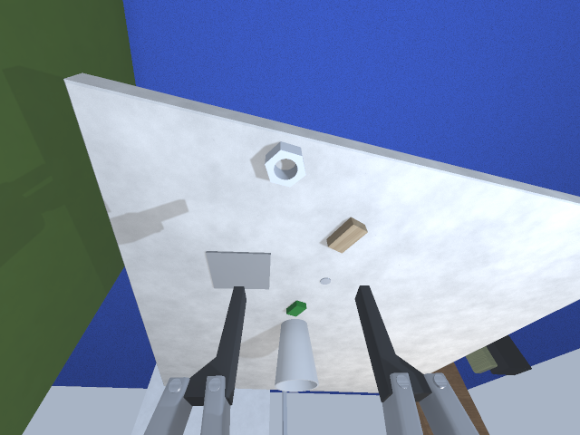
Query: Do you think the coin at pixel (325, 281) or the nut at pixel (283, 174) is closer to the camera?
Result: The nut
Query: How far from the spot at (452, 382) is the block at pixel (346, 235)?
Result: Approx. 2454 millimeters
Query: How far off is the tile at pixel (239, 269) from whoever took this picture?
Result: Approx. 380 millimeters
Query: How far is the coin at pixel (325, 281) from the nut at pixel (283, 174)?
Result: Approx. 232 millimeters
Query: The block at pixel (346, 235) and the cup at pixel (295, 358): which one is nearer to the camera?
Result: The block
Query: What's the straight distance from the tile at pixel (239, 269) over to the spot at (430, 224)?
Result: Approx. 293 millimeters
